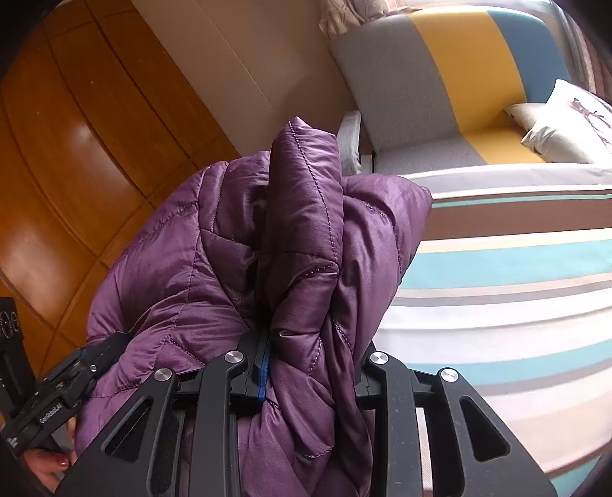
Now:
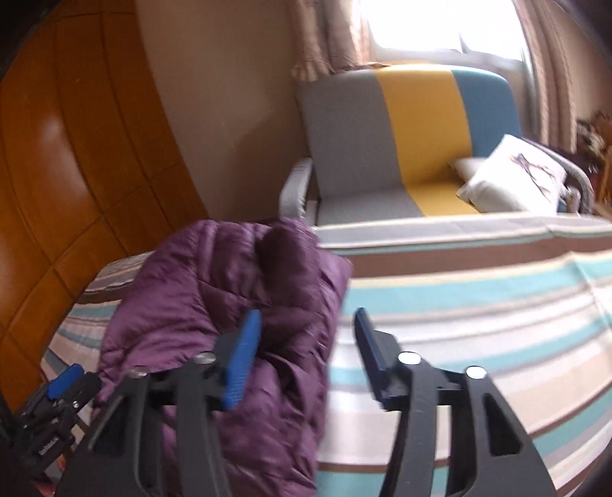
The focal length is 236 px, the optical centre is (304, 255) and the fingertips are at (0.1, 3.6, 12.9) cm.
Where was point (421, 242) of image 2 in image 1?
[501, 194]
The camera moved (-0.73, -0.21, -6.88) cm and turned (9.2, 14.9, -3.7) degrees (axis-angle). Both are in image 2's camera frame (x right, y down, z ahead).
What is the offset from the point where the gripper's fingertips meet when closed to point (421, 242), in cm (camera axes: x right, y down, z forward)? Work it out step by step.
Same point in image 1: (501, 194)
Lens distortion: too large to triangulate
Depth by eye ≈ 31.6 cm
Right of the camera ≈ 17.1 cm
Down from the camera ≈ -1.8 cm
From the fingertips = (right, down, depth) - fingertips = (17.1, -1.8, 31.6) - (0.1, 3.6, 12.9) = (17.0, -5.4, 18.7) cm
Between the fingers? no
